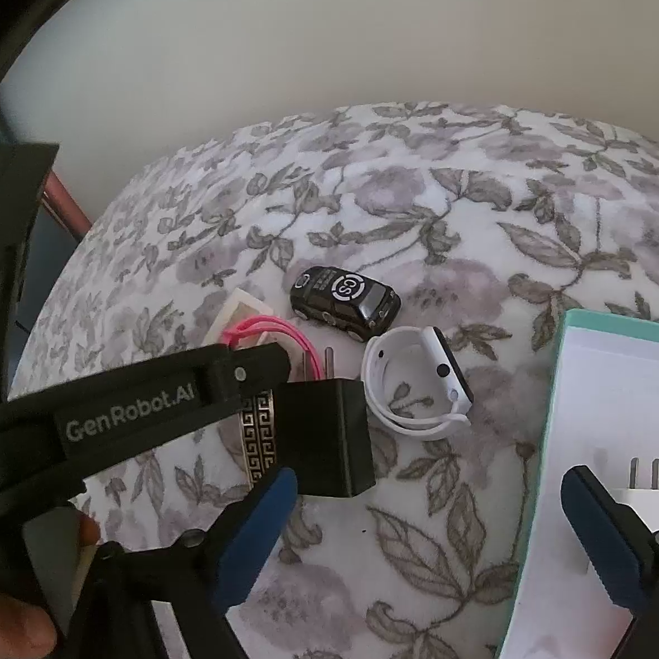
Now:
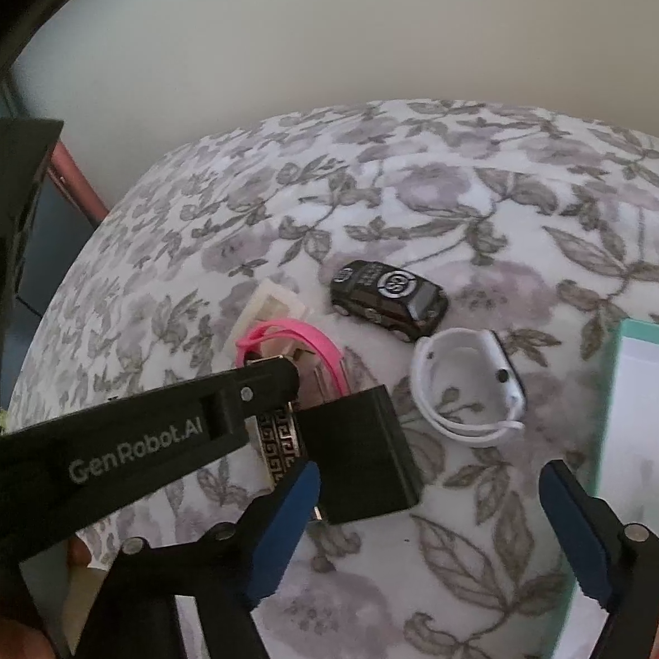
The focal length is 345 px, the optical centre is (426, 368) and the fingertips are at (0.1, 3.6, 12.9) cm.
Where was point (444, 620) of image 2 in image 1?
[403, 609]
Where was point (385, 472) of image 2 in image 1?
[340, 465]
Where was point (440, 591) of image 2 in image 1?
[397, 581]
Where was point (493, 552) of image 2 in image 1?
[447, 543]
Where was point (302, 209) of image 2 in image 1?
[268, 219]
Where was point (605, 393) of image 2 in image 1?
[550, 385]
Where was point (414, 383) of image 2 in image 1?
[365, 381]
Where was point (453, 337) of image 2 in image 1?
[399, 336]
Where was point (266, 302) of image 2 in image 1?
[237, 308]
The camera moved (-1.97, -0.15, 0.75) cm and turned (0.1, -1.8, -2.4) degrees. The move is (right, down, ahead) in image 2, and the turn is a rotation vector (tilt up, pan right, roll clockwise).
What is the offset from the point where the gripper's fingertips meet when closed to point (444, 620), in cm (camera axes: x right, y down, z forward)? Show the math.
Match in image 1: (403, 609)
Lens distortion: too large to triangulate
Estimated depth ≈ 12.7 cm
Right of the camera ≈ 0.9 cm
Down from the camera ≈ 11.6 cm
From the fingertips = (right, down, depth) − fingertips = (0.9, 11.6, 12.7) − (0.1, 3.6, 12.9) = (0.8, 8.0, -0.2) cm
Between the fingers? no
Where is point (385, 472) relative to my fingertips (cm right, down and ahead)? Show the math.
Match in image 1: (340, 465)
Lens distortion: too large to triangulate
Estimated depth ≈ 13.0 cm
Right of the camera ≈ -1.6 cm
Down from the camera ≈ 4.1 cm
From the fingertips = (right, down, depth) − fingertips = (-1.6, 4.1, 13.0) − (0.1, 3.6, 12.9) = (-1.7, 0.5, 0.1) cm
Between the fingers? yes
